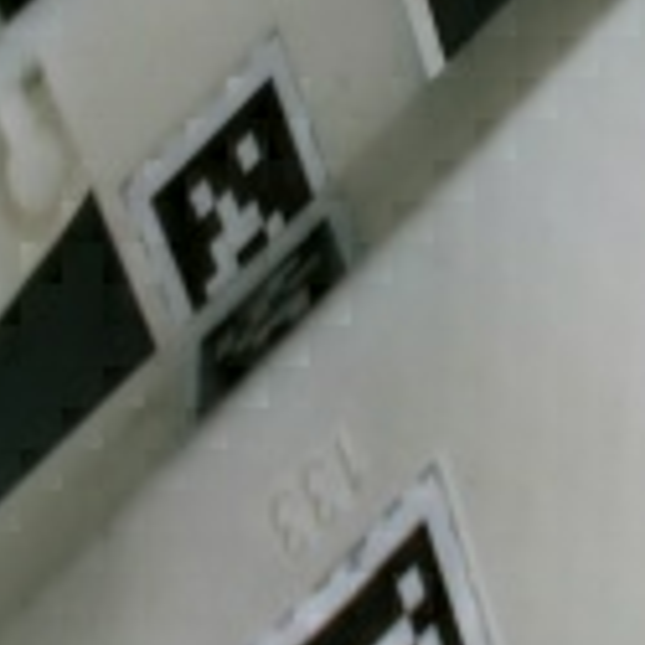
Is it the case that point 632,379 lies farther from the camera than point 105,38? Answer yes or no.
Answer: No
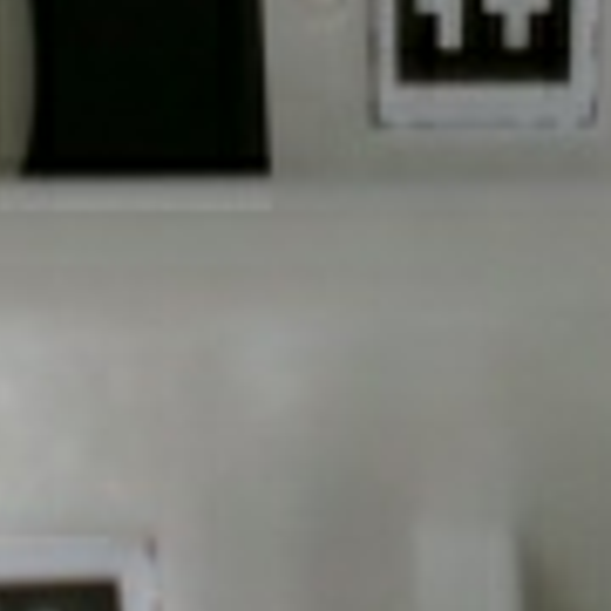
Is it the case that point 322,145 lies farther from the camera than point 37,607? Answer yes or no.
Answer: Yes
